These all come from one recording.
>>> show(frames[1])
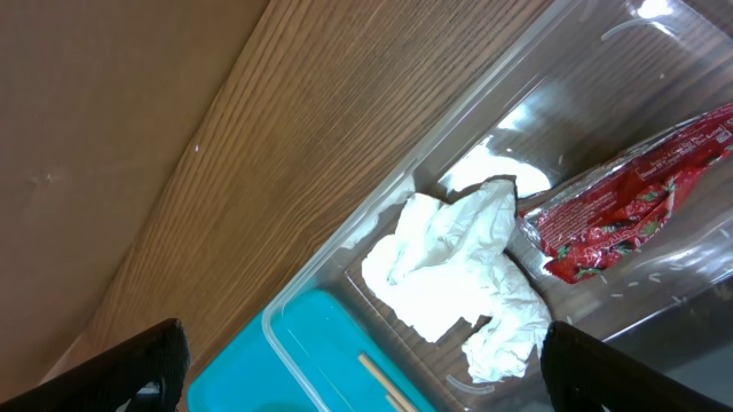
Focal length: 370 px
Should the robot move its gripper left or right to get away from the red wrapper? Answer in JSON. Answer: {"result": "left"}
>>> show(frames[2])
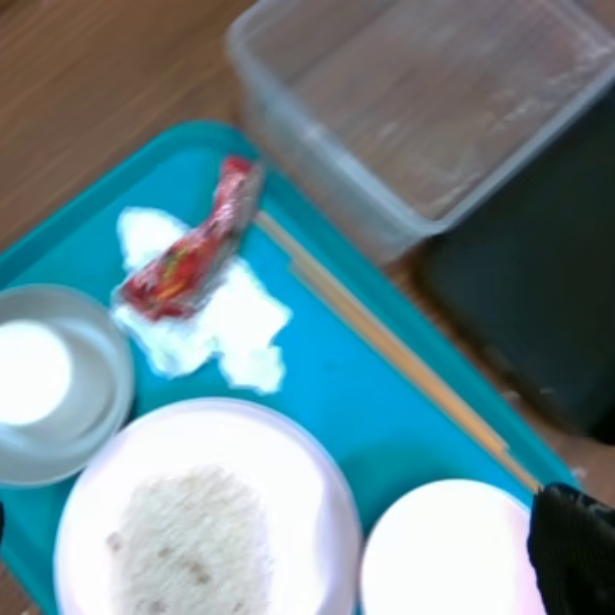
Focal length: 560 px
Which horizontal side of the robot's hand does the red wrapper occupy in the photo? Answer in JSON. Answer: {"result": "left"}
